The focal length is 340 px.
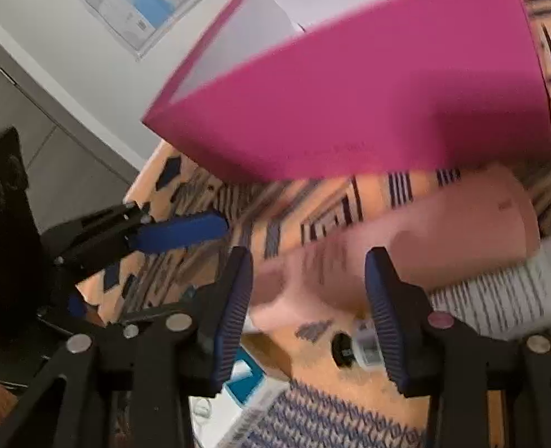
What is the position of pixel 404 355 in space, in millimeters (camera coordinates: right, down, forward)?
(29, 32, 72)

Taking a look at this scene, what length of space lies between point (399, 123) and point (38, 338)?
205 mm

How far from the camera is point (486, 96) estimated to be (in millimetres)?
110

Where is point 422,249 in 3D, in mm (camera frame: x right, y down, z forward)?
(62, 12, 135)

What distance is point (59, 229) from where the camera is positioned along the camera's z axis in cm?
19.6

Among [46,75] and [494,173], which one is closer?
[494,173]

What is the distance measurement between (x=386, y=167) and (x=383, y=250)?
95 millimetres

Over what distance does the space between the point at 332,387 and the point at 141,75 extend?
0.869m

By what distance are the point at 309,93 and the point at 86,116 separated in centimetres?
144.3

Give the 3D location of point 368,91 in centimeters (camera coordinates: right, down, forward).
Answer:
(4.1, -5.7, 13.8)

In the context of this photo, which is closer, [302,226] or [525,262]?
[525,262]

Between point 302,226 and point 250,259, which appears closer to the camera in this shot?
point 250,259

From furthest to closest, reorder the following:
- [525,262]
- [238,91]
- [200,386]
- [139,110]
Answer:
[139,110] → [238,91] → [525,262] → [200,386]

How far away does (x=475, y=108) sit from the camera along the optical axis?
11.9 centimetres

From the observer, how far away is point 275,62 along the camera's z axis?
142mm

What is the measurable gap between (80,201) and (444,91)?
1486 mm

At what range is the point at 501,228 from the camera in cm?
11.8

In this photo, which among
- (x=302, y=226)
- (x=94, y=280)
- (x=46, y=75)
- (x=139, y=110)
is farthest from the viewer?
(x=46, y=75)

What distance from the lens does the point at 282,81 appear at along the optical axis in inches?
6.04

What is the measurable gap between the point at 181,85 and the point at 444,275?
28.0cm

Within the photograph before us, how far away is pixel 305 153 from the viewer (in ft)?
0.696

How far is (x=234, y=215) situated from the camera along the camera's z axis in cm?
29.3

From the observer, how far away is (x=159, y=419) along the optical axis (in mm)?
56
